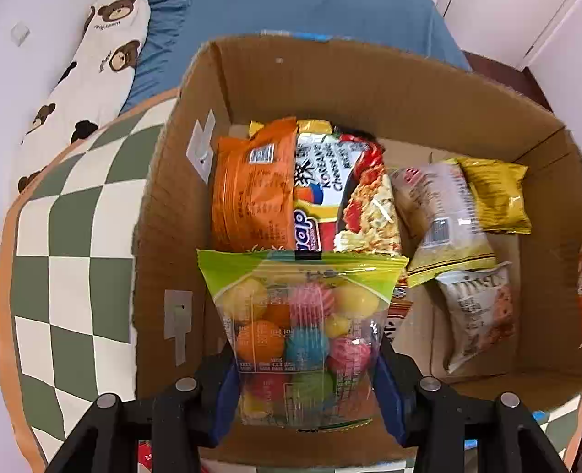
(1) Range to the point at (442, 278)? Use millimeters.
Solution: 197 mm
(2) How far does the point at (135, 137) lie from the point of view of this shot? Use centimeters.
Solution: 26.1 cm
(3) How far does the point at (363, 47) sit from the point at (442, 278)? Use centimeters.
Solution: 18.2 cm
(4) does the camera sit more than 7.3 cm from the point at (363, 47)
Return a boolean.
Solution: True
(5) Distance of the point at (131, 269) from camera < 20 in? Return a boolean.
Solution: True
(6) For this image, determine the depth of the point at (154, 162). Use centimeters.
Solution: 13.3 cm
